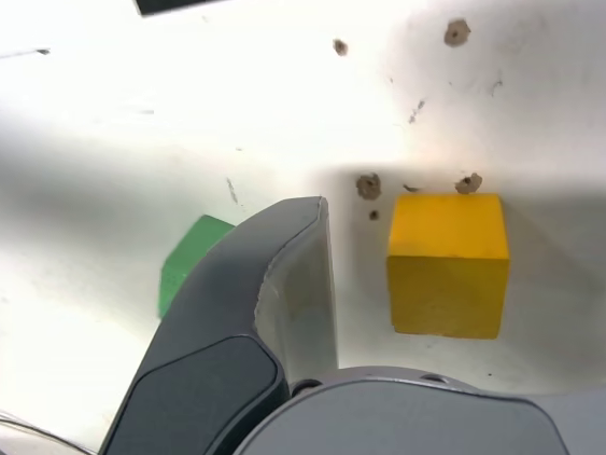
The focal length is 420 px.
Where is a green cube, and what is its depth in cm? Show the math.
Position in the image: (210, 229)
Endpoints: (158, 295), (217, 220)
Apparent span = sqrt((217 - 158)^2 + (295 - 220)^2) = 95 px
True span: about 4.4 cm
Depth = focal length * true span / apparent span = 420 * 4.4 / 95 = 19.5 cm
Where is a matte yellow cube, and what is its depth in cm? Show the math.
Position in the image: (449, 258)
Endpoints: (386, 266), (508, 266)
Apparent span = 508 - 386 = 122 px
True span: about 3.8 cm
Depth = focal length * true span / apparent span = 420 * 3.8 / 122 = 13.1 cm
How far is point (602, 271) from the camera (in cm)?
17.3
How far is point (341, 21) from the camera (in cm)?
14.0
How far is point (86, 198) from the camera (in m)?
0.221
